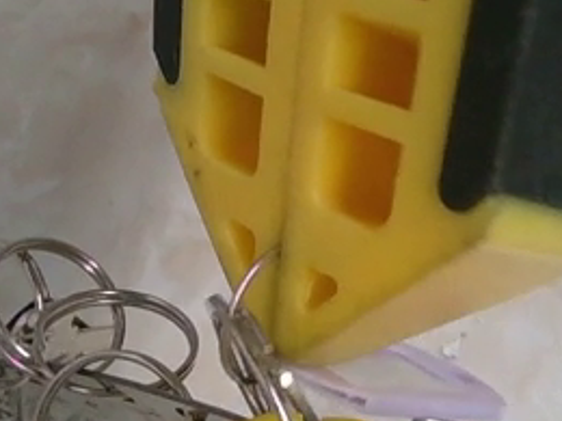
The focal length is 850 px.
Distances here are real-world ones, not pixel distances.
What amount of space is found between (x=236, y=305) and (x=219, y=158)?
0.018 metres

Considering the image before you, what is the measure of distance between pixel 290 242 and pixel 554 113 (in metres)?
0.033

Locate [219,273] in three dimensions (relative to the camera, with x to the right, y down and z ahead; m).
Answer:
(-0.022, 0.022, 0.311)

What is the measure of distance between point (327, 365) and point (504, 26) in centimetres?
5.2

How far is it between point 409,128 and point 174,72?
0.036 m

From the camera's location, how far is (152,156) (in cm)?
33.6

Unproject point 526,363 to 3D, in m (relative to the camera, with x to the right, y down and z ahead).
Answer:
(0.083, 0.051, 0.288)

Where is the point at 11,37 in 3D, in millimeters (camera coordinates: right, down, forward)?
(-117, -75, 369)

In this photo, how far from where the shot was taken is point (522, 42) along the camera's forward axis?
0.068 m

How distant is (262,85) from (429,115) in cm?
2.3

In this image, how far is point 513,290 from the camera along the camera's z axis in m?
0.091

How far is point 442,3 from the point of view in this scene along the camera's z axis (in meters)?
0.072

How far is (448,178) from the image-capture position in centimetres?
7.6

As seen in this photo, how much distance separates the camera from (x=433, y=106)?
75 mm

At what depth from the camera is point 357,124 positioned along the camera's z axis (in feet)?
0.274

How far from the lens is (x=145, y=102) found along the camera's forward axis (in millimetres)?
349

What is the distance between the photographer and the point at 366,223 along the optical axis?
0.285ft
